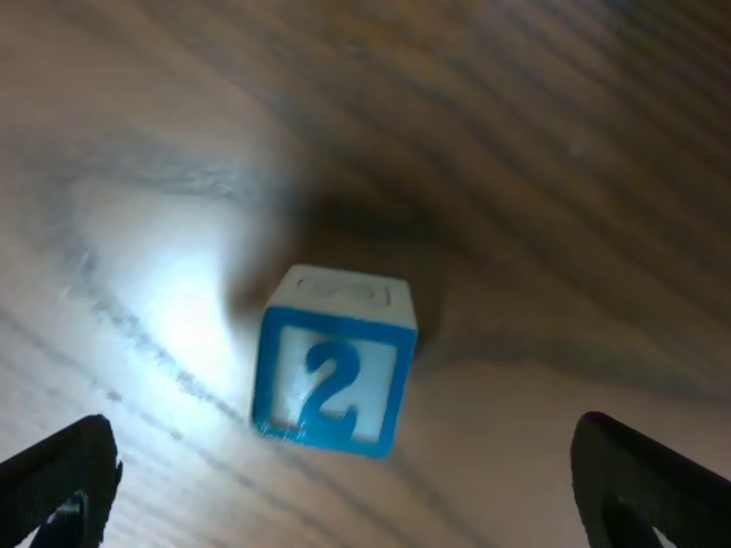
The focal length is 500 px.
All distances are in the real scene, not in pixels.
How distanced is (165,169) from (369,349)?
0.219 ft

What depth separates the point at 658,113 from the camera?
112 mm

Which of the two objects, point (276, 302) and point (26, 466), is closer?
point (26, 466)

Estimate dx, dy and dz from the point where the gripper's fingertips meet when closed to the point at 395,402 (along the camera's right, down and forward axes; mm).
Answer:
(12, -9, 2)

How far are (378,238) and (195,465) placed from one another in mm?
84

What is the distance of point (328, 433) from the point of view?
0.10 metres

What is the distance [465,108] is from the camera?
0.367ft

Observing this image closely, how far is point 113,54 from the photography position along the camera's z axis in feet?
0.36

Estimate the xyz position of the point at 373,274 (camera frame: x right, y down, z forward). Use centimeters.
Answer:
(0.2, 0.0, 12.2)

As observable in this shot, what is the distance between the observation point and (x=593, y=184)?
0.380 ft

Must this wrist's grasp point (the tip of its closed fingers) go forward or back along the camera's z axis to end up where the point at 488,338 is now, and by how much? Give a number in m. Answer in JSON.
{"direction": "forward", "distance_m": 0.031}

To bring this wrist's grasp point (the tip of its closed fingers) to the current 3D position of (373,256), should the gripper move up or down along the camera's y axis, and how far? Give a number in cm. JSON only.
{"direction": "up", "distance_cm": 3.9}

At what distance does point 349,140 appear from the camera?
114mm

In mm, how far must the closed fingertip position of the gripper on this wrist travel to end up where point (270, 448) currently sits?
49

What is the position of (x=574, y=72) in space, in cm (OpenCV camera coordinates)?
(4.5, -4.4, 11.0)

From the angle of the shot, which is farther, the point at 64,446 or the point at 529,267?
the point at 529,267

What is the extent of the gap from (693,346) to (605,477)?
6.1 cm

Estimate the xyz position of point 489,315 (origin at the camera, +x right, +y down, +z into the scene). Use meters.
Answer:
(0.031, 0.010, 0.125)

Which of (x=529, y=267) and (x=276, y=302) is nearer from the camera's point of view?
(x=276, y=302)

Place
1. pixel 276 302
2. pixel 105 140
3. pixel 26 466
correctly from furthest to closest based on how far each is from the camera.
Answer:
1. pixel 105 140
2. pixel 276 302
3. pixel 26 466

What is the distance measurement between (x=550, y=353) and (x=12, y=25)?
151 millimetres

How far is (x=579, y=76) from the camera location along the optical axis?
0.360 feet

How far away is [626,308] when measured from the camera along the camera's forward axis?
12.3 centimetres

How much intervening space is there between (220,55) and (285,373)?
0.07m

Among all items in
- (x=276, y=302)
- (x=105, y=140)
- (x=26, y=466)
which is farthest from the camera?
(x=105, y=140)

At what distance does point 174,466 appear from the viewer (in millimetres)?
139
